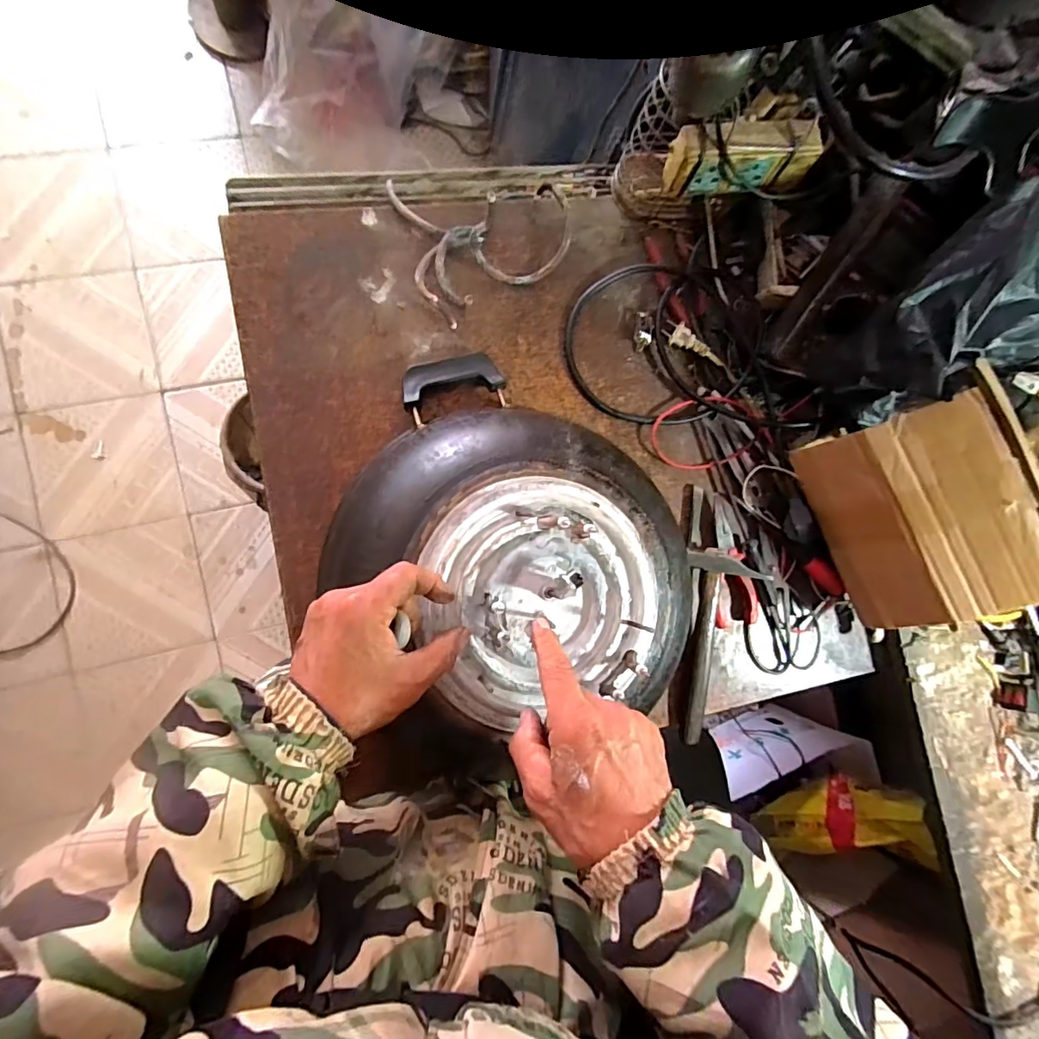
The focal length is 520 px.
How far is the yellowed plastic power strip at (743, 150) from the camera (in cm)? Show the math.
Opposite edges: (664, 162), (824, 148)
Real span ≈ 14.8 cm
Apparent span = √((824 − 664)² + (162 − 148)²) = 161 px
Depth = focal length × real span / apparent span = 520 × 14.8 / 161 = 47.8 cm
